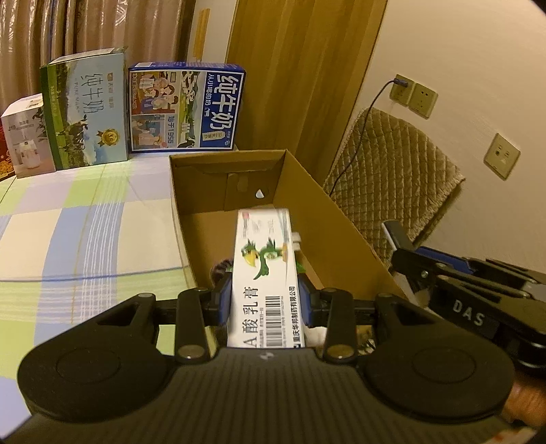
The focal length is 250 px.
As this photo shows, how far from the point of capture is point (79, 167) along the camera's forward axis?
502mm

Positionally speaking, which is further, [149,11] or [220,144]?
[149,11]

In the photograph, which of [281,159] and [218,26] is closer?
[281,159]

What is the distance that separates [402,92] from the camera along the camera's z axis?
65.7cm

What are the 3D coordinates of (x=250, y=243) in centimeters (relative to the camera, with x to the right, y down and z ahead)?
(-1.0, 1.7, 16.2)

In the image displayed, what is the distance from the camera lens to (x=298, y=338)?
0.387 ft

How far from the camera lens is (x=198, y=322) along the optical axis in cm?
7.6

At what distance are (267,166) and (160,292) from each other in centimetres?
28.1

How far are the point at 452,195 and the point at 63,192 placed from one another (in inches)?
38.44

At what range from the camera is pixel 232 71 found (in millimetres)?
530

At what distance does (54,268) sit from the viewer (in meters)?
0.31

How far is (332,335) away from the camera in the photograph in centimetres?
6.9

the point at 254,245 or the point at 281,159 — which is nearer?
the point at 254,245

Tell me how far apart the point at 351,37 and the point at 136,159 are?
752mm

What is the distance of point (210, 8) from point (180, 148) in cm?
60.1

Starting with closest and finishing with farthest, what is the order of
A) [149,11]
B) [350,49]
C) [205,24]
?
1. [350,49]
2. [205,24]
3. [149,11]

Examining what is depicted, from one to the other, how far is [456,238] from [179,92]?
818mm

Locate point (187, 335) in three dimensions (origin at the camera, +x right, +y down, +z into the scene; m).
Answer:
(-0.023, 0.035, 0.068)

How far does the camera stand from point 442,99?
541 mm

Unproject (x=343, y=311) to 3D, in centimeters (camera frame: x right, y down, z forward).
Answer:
(2.7, 3.4, 8.4)

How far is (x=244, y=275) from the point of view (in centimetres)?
14.5

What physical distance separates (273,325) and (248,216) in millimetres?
81

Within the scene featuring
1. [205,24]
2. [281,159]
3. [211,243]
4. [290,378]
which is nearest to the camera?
[290,378]
